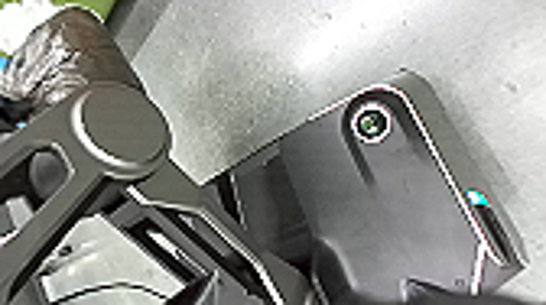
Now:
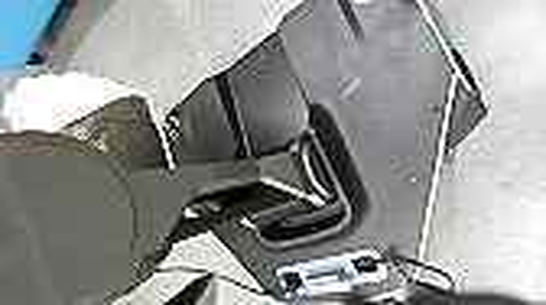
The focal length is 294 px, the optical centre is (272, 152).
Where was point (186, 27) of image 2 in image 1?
[195, 98]
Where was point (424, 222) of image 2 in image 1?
out of view
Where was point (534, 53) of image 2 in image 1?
out of view
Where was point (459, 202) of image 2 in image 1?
out of view
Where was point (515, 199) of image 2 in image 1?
out of view
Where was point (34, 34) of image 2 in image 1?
hidden
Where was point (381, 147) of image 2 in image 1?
out of view
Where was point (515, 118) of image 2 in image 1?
out of view
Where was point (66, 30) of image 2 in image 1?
hidden
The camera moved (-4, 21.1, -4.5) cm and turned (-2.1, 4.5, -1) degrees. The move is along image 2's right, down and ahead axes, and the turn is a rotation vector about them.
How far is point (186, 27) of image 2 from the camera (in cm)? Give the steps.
Same point in image 1: (195, 98)
Lens distortion: small
Corrected for the turn = (195, 98) rotated by (2.1, -4.5, 1) degrees = (170, 84)
Parallax in y = 84 − 27 = 57 px
Pixels from centre = 84 − 152 = -68 px
Depth = (focal length × move down − pixels from centre × move ahead) ÷ parallax = (294 × 21.1 − (-68) × (-4.5)) ÷ 57 = (6203.4 − 306) ÷ 57 = 5897.4 ÷ 57 = 103.5 cm
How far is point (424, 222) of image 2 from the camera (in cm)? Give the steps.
Same point in image 1: out of view, so can't triangulate
Depth by eye ≈ 43.5 cm
